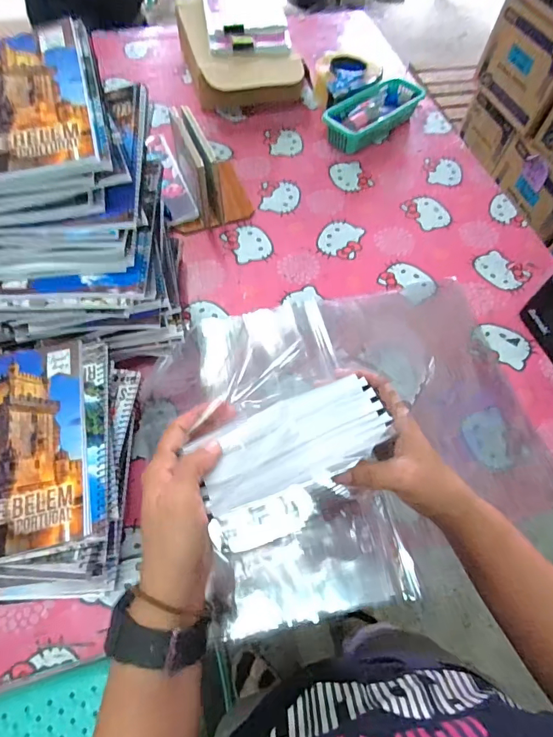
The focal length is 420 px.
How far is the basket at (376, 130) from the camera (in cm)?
82.2
